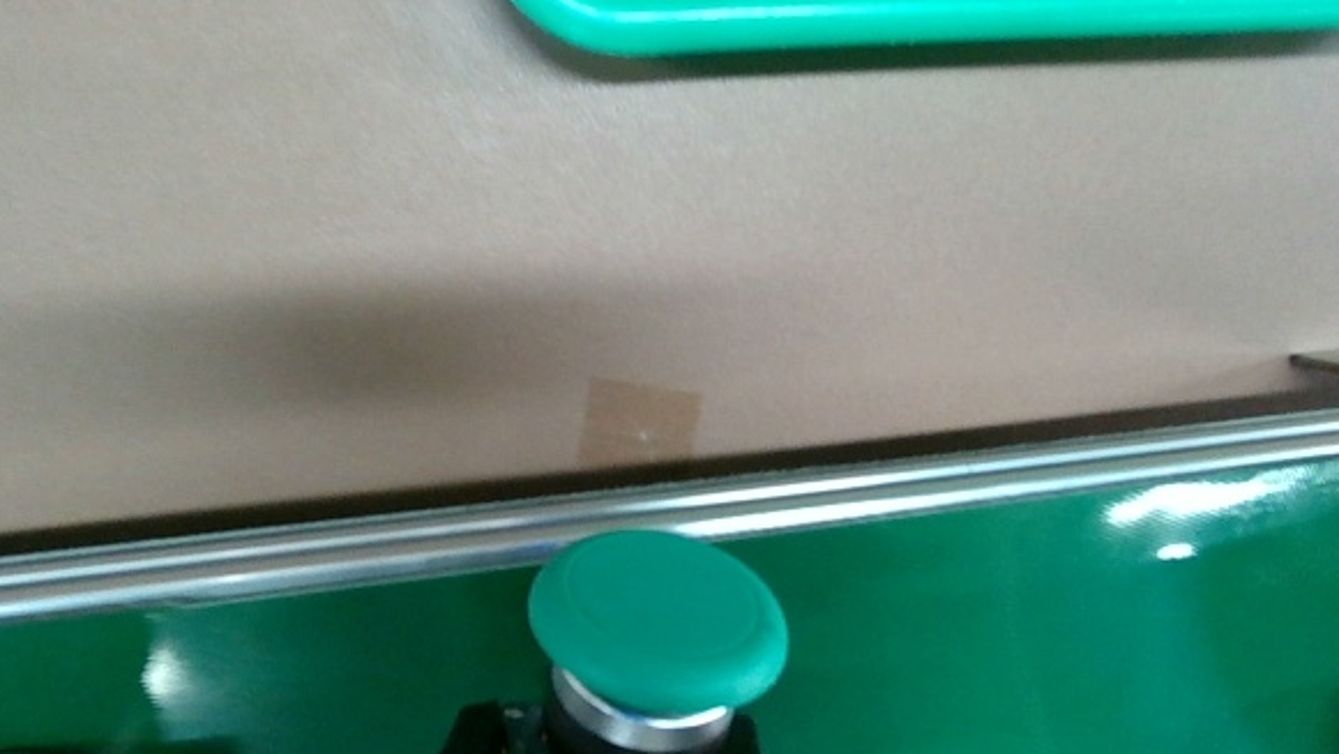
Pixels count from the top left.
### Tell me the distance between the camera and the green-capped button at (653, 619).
13.3 cm

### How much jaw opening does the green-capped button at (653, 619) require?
3.8 cm

